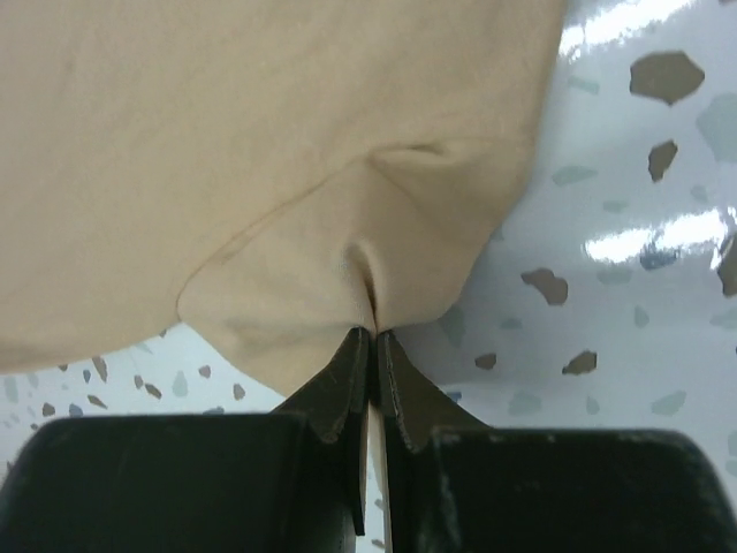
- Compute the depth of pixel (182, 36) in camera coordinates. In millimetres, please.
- 203 mm
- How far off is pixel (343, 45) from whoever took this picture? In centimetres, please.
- 17.9 cm
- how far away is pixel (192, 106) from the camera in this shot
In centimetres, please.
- 21.2 cm
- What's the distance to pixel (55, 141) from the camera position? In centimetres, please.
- 25.2 cm
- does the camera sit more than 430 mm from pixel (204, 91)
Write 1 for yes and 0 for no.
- 0
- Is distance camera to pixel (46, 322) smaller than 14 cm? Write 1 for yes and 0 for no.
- 0
